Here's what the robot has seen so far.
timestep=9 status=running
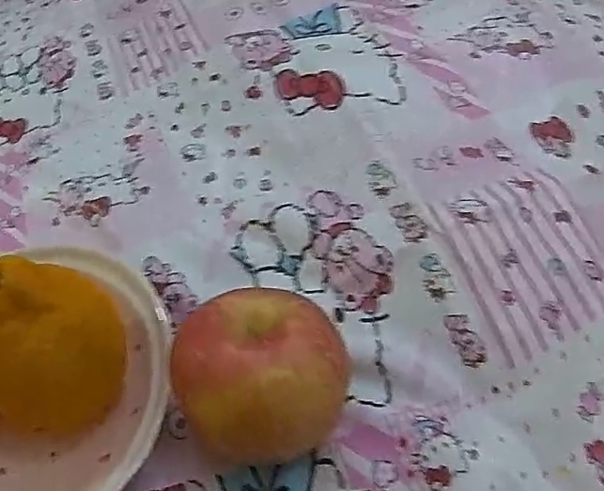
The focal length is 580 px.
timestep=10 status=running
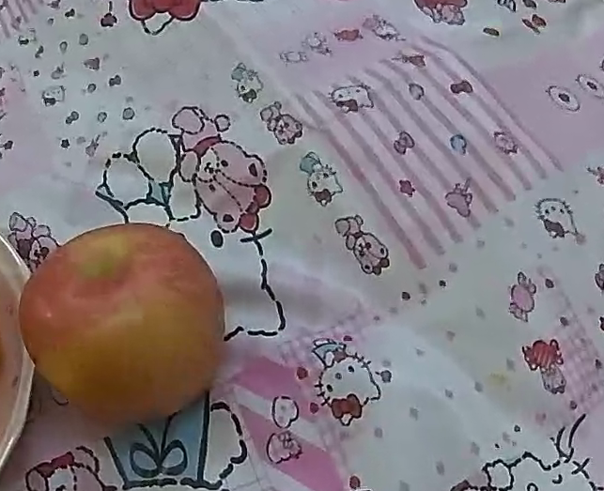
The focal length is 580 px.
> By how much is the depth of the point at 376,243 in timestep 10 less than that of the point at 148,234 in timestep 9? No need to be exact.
109 mm
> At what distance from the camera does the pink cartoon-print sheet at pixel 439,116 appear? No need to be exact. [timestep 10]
262 mm
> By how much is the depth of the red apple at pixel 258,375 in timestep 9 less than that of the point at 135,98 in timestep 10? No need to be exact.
90 mm
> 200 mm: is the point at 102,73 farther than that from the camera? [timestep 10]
yes
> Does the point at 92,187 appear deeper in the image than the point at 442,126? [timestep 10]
yes
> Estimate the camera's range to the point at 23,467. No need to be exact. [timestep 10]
230 mm
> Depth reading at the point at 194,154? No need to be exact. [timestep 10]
291 mm
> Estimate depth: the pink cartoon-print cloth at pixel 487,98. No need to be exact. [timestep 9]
369 mm
